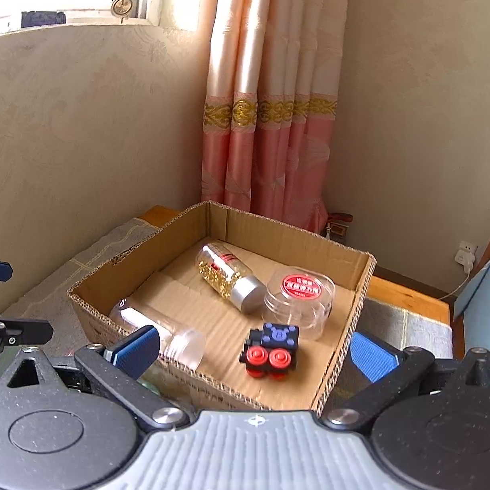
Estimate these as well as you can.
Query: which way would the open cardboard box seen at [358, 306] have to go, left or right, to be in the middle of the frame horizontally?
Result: Left.
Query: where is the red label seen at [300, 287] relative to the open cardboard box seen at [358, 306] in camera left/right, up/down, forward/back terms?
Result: 2.1 in to the left, 0.7 in up, 1.6 in forward.
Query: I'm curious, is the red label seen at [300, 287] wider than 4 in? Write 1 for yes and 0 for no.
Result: 0
